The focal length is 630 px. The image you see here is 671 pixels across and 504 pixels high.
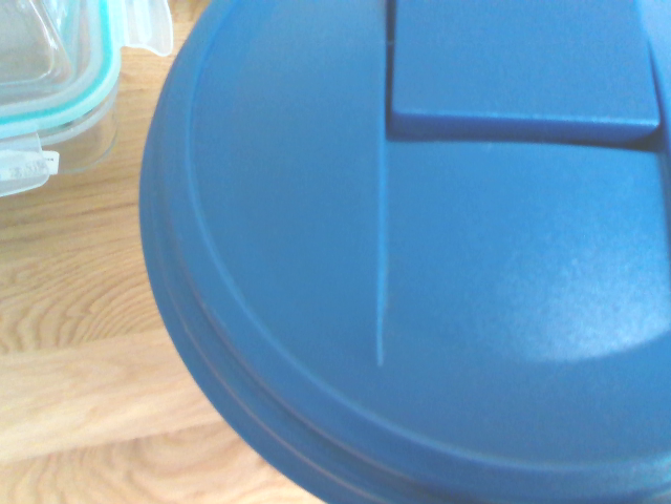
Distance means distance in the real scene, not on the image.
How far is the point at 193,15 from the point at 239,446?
0.885 ft

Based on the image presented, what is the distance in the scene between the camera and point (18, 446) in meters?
0.292

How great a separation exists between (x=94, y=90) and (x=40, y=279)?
0.331ft

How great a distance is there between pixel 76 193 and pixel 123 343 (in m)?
0.093

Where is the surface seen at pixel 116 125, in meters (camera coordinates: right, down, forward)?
(-0.127, -0.070, 0.370)

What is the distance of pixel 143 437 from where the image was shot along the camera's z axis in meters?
0.298

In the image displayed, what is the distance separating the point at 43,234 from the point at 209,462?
151 mm

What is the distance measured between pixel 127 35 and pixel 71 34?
0.026 metres

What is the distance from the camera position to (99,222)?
346 millimetres

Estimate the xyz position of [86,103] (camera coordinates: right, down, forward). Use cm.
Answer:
(-12.0, -6.8, 30.7)

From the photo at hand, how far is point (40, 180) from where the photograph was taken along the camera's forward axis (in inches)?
12.01

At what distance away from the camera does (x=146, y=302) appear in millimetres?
327

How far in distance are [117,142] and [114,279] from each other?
0.086m

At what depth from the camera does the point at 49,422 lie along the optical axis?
29.8cm

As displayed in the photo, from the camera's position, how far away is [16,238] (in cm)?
33.8

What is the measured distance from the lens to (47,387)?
0.305 meters

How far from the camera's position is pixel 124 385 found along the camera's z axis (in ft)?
1.011

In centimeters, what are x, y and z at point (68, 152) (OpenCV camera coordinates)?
(-14.2, -4.9, 34.0)
